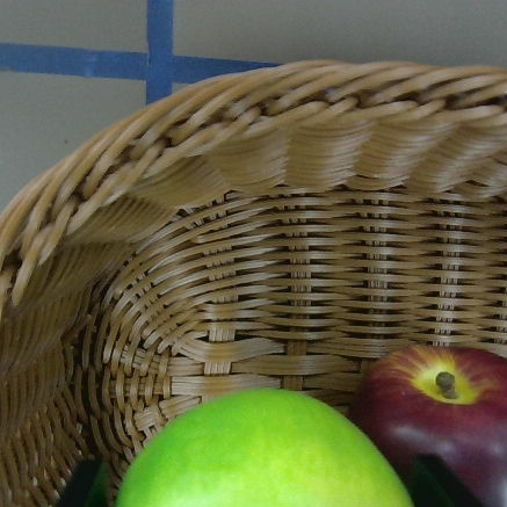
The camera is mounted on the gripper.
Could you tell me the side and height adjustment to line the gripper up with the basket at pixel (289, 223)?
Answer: 0.02 meters right, 0.07 meters up
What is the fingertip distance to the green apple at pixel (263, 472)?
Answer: 0.03 meters
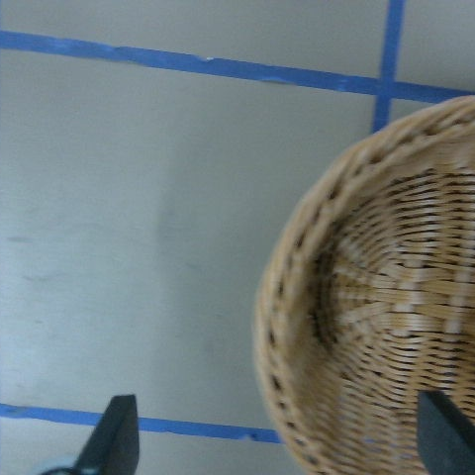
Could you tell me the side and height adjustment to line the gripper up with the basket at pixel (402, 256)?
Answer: 0.09 meters right, 0.03 meters up
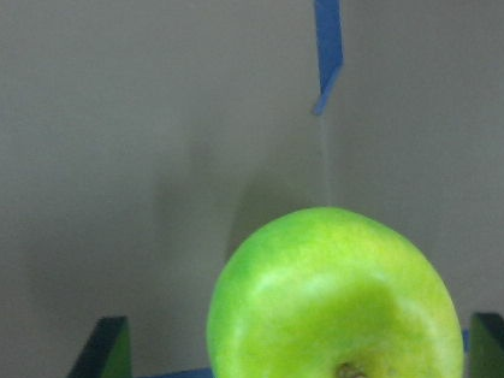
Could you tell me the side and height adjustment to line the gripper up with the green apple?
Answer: 0.01 meters right, 0.01 meters up
